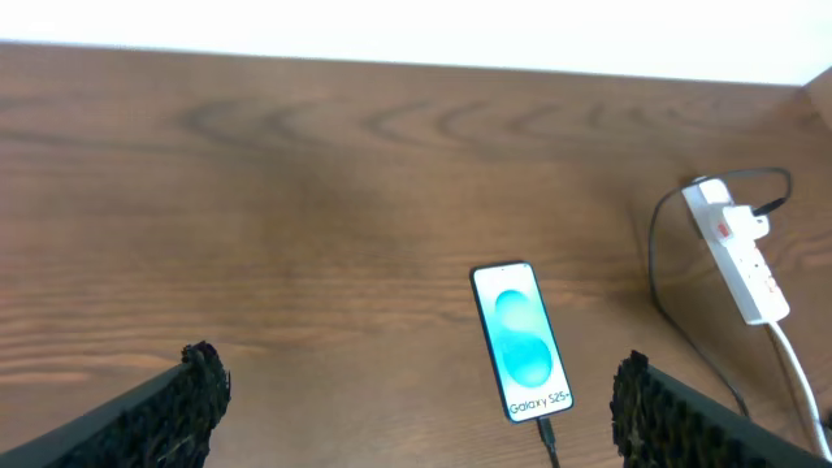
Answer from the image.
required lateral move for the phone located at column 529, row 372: Right.
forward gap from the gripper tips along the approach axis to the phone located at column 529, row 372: 254 mm.
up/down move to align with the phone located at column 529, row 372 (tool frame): 243 mm down.
